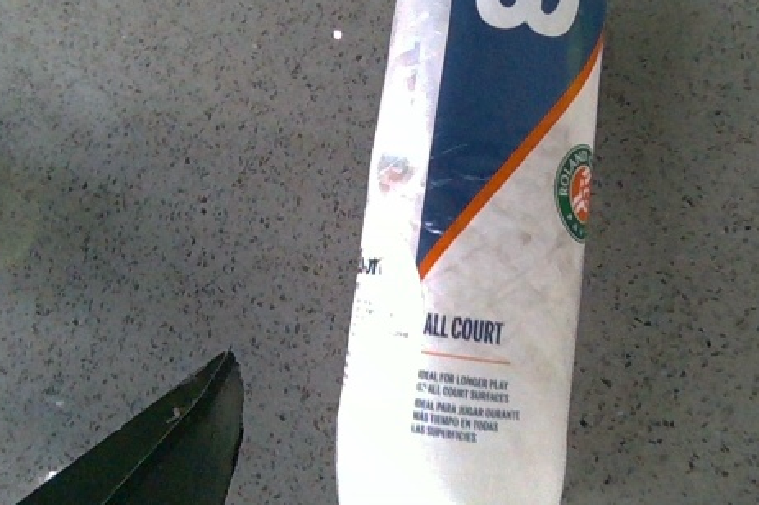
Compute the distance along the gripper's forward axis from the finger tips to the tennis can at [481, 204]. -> 8.9 cm
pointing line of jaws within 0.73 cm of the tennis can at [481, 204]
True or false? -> false
